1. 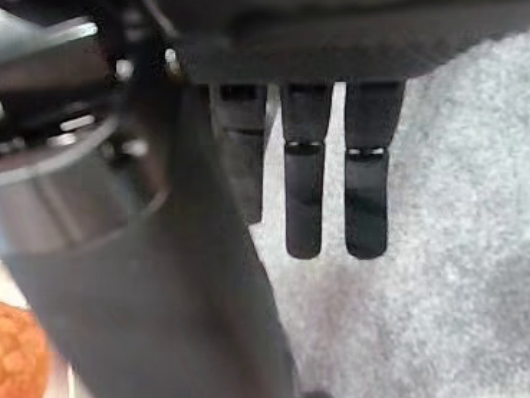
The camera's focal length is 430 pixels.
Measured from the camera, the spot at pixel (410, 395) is 18 in away.
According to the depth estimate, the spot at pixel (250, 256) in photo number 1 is 3 in from the camera.
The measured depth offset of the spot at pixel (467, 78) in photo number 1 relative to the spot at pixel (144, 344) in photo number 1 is 15 in.
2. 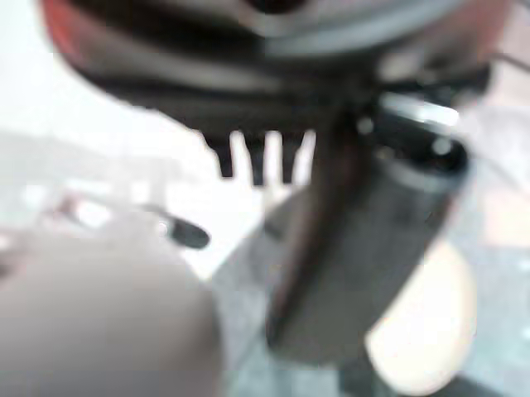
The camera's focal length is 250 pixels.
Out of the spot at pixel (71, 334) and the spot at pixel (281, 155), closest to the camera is the spot at pixel (71, 334).
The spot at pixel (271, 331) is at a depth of 4 in.
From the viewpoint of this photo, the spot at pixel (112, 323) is 4 in away.
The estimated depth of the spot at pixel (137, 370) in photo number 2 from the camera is 4 in.
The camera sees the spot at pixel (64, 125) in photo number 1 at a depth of 2 in.
